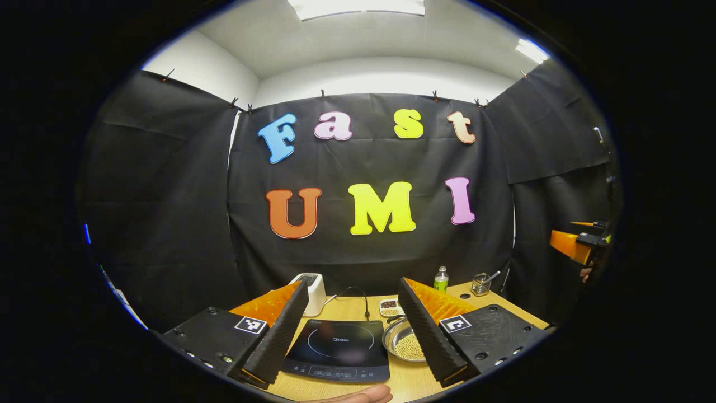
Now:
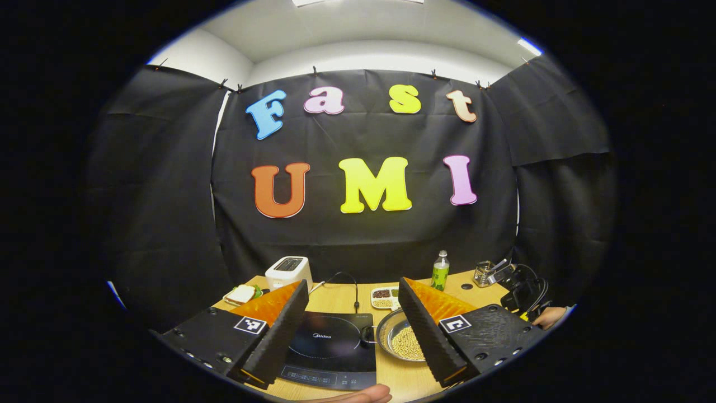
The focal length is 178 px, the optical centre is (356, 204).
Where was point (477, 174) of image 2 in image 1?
[476, 194]
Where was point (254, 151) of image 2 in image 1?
[267, 175]
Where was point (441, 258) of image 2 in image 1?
[440, 272]
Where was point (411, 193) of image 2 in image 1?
[415, 215]
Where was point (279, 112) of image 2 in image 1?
[291, 136]
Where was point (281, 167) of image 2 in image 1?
[294, 191]
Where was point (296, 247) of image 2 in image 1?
[310, 265]
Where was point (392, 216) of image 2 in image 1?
[398, 236]
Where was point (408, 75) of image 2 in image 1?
[411, 98]
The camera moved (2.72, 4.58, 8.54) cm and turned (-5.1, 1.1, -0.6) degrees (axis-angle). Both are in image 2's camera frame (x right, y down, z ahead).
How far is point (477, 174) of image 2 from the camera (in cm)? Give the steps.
Same point in image 1: (476, 194)
Lens distortion: too large to triangulate
Depth ~ 78.6 cm
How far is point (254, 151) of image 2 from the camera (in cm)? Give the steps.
Same point in image 1: (267, 175)
Lens distortion: too large to triangulate
Depth ~ 82.9 cm
